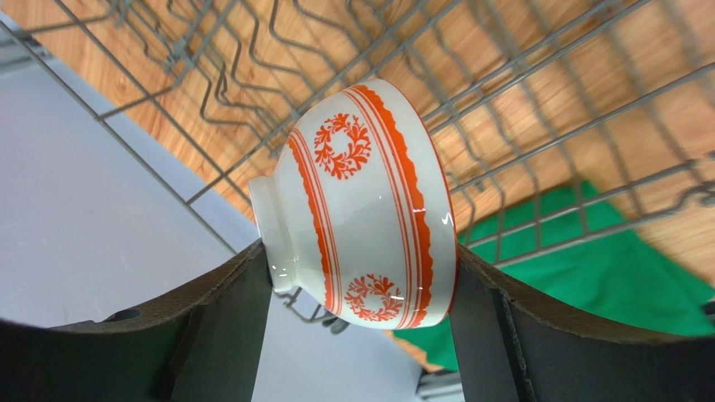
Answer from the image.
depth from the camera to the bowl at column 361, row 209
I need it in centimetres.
12.1 cm

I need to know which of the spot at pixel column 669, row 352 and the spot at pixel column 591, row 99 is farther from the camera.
the spot at pixel column 591, row 99

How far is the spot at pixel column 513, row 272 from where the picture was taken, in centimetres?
35.0 cm

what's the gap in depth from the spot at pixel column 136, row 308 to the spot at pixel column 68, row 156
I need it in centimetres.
35.1 cm

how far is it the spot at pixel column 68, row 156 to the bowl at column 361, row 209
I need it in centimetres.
47.3 cm

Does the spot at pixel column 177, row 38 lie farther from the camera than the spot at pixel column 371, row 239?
yep

